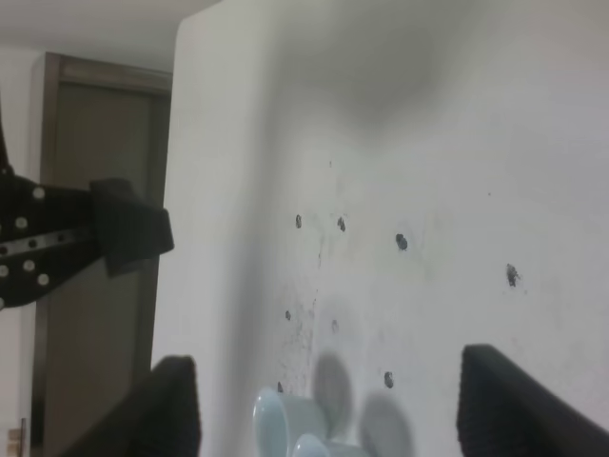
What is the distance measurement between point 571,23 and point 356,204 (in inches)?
6.89

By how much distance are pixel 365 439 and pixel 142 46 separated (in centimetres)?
73.9

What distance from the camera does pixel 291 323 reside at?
0.464 metres

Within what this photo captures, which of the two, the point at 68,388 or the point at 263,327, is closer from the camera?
the point at 263,327

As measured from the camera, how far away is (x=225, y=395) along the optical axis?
1.916ft

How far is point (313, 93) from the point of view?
17.31 inches

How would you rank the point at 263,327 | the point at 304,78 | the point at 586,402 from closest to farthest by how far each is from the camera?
1. the point at 586,402
2. the point at 304,78
3. the point at 263,327

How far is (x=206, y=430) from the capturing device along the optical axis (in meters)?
0.630

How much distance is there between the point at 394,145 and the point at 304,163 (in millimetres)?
114

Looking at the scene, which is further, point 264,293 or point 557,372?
point 264,293

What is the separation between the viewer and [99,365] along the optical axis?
3.736 ft

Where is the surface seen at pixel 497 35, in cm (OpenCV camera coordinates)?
(9.2, -9.3, 28.1)

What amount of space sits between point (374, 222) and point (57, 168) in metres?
0.806

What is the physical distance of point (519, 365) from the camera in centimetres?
26.6

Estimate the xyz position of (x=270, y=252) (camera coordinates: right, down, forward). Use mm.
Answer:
(-31, 20, 502)

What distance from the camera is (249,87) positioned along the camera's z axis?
0.552 m

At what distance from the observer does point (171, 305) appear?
0.766 m

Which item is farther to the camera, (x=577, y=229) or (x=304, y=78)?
(x=304, y=78)

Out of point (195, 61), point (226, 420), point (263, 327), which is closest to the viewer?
point (263, 327)

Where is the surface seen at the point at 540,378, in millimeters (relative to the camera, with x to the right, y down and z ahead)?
(102, 65, 257)

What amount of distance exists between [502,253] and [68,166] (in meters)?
0.910

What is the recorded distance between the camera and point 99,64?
39.31 inches
